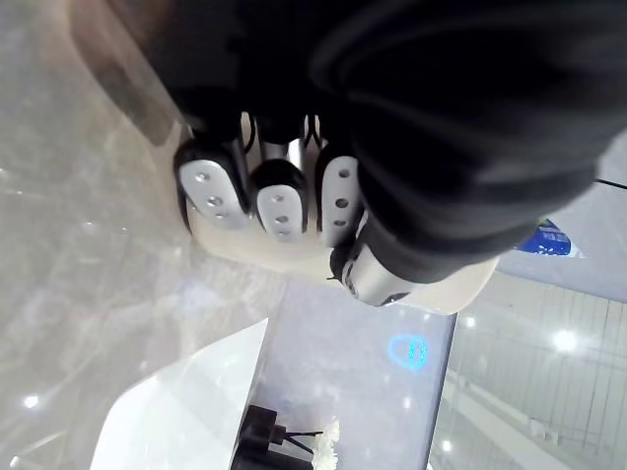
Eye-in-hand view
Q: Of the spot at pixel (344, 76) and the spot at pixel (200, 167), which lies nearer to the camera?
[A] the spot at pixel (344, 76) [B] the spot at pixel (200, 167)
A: A
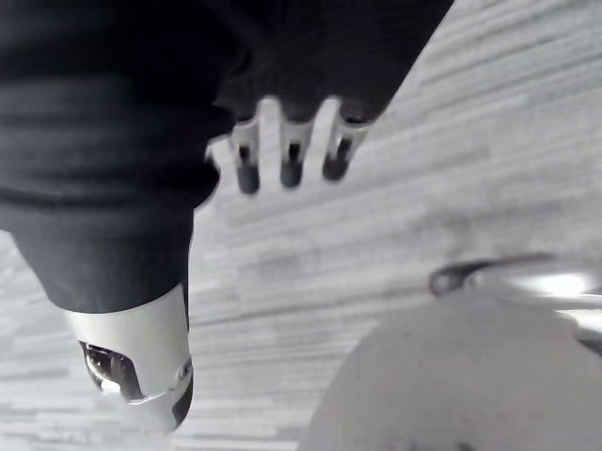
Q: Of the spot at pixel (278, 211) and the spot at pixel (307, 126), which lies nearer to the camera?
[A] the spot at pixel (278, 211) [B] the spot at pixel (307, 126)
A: B
